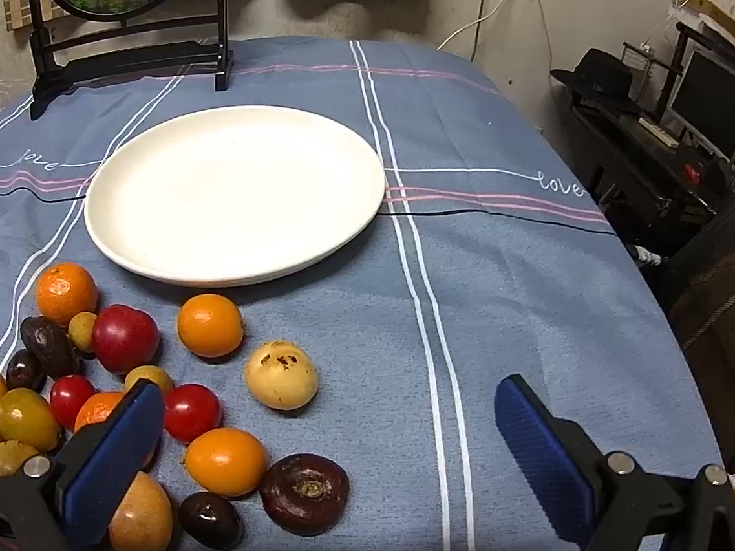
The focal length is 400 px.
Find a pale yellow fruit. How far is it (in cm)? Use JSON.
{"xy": [282, 375], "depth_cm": 19.0}
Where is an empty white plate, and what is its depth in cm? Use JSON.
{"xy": [233, 191], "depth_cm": 34.2}
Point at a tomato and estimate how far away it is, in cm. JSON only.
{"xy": [191, 412], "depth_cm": 18.0}
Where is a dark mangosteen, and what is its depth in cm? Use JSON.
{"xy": [304, 491], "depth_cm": 16.1}
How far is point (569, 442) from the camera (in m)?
0.071
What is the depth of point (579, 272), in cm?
28.8
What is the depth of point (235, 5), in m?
1.010
